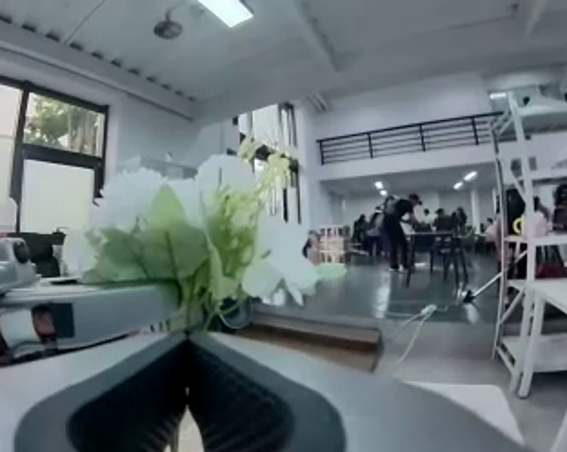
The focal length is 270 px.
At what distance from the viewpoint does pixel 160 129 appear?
9.558 ft

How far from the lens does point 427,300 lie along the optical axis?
3.32m

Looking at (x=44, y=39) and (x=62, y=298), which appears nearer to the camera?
(x=62, y=298)

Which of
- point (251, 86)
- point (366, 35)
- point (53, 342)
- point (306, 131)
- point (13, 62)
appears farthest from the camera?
point (306, 131)

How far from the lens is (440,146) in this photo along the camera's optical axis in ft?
17.82

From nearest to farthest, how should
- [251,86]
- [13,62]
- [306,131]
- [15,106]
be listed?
[13,62], [15,106], [251,86], [306,131]

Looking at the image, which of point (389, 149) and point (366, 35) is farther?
point (389, 149)

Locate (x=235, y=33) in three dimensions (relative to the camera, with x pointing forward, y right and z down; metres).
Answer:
(2.114, -0.335, -1.730)

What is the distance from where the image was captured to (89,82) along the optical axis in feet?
6.59

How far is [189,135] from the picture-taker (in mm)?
3382

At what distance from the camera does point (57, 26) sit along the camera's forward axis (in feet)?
4.59

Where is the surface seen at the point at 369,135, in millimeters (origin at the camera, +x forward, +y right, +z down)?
(5633, 1829, -1806)

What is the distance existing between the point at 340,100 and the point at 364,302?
3975 millimetres

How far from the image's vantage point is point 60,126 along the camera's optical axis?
201.7 centimetres

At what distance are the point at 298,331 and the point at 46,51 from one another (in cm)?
347.0

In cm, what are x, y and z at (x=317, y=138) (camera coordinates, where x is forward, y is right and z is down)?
(561.4, 73.8, -175.9)

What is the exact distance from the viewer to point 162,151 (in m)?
2.95

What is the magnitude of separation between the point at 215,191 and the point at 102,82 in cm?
298.9

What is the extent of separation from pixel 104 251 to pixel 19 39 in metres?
2.75

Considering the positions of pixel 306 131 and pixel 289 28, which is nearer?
pixel 289 28

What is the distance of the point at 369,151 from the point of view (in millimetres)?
5533

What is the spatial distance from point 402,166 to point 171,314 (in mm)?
6178

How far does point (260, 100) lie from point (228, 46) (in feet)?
2.71
